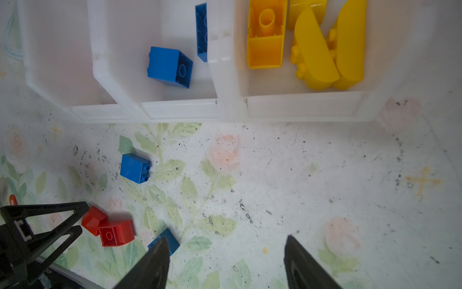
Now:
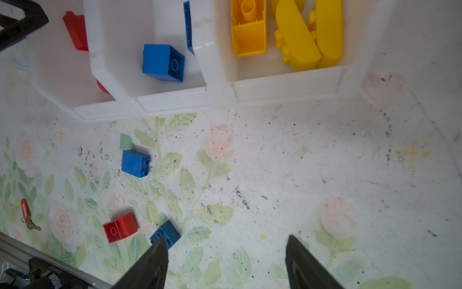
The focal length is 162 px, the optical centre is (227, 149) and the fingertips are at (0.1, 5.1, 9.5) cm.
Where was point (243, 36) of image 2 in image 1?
[258, 49]
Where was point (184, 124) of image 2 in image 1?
[188, 132]
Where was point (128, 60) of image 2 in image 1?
[133, 63]
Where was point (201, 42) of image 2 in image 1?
[217, 56]
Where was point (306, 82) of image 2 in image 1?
[323, 104]
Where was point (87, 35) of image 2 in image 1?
[89, 34]
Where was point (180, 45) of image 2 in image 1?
[189, 50]
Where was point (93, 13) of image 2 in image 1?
[97, 12]
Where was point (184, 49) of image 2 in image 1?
[193, 54]
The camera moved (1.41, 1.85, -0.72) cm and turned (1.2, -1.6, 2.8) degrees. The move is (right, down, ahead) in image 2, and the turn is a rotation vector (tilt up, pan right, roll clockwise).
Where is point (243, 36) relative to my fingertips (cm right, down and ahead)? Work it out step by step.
In image 1: (258, 49)
Lens distortion: small, but non-square pixels can throw off triangulation
Estimated depth ≈ 15.9 cm
Right of the camera ≈ 1.6 cm
Down from the camera ≈ -10.4 cm
From the fingertips = (right, down, depth) − fingertips = (1.6, -10.4, 15.9) − (0.1, 5.1, 9.5) = (1.5, -15.5, 6.4) cm
If I closed now, would that point be between the fingertips? no
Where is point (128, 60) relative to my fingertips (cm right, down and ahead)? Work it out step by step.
In image 1: (133, 63)
Lens distortion: small
Without the rotation = (133, 63) rotated by (-1.2, 1.6, -2.8) degrees = (136, 73)
Disparity in y = 73 − 60 = 13 px
Pixels from centre = 73 − 149 = -76 px
Depth = (focal length × move down − pixels from centre × move ahead) ÷ disparity = (162 × 1.85 − (-76) × (-0.72)) ÷ 13 = (299.7 − 54.72) ÷ 13 = 244.98 ÷ 13 = 18.8 cm
Right of the camera ≈ -11.5 cm
Down from the camera ≈ -9.7 cm
From the fingertips = (right, down, depth) − fingertips = (-11.5, -9.7, 18.8) − (0.1, 5.1, 9.5) = (-11.6, -14.8, 9.3) cm
If I closed now, would that point be between the fingertips? no
